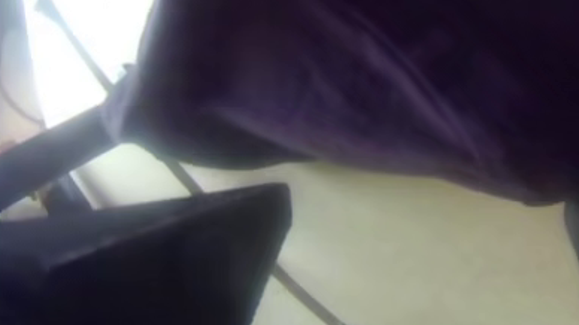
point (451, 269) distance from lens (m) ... 0.185
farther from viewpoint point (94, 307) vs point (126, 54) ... point (126, 54)
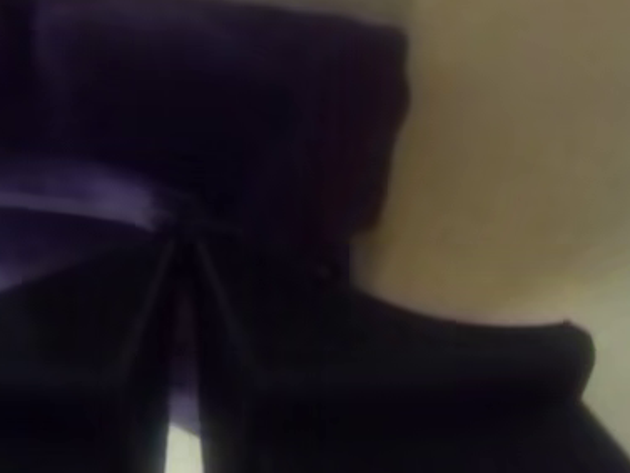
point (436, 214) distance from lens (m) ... 0.161
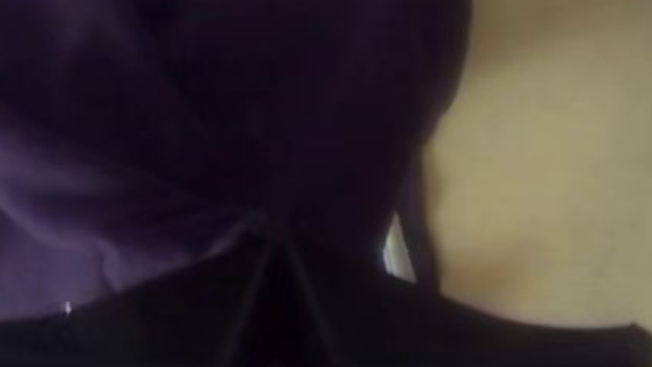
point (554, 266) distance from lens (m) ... 0.199
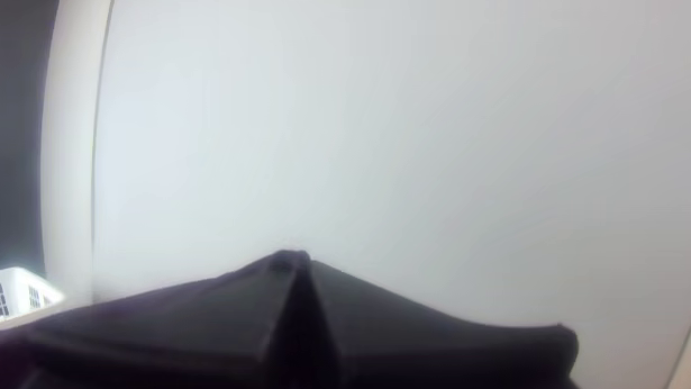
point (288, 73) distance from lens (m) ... 0.854
